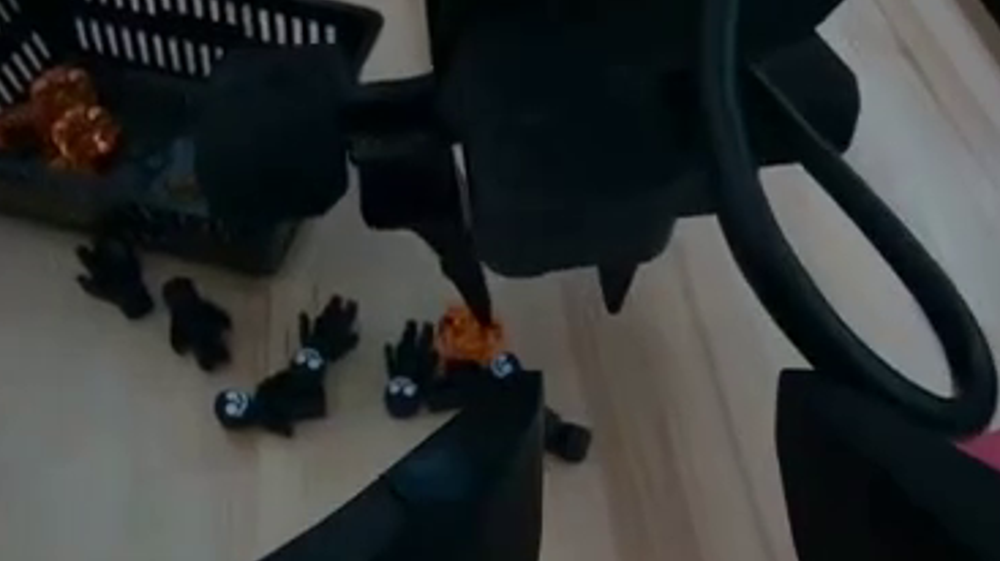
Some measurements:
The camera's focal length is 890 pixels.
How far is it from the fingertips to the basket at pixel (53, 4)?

Looks like 0.348 m.

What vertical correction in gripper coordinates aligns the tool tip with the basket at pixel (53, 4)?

Move the gripper 0.027 m up.

